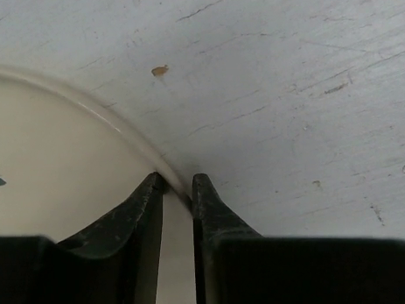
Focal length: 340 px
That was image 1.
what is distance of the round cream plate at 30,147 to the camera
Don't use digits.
sixteen centimetres
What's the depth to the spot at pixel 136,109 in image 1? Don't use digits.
fifteen centimetres
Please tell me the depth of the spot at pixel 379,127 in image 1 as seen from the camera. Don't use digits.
thirteen centimetres
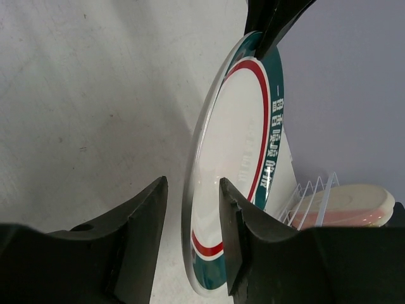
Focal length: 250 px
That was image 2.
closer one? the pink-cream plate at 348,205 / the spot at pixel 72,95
the spot at pixel 72,95
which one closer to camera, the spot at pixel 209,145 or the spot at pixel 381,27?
the spot at pixel 209,145
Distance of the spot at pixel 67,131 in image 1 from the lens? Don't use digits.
fifteen centimetres
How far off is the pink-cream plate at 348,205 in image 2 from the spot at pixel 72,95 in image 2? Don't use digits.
fifty-three centimetres
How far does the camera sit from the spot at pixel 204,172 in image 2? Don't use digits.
eighteen centimetres
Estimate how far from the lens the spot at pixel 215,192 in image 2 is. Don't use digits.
twenty centimetres
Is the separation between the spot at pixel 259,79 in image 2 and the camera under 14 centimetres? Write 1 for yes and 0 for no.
0
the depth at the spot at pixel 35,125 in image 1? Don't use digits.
fifteen centimetres
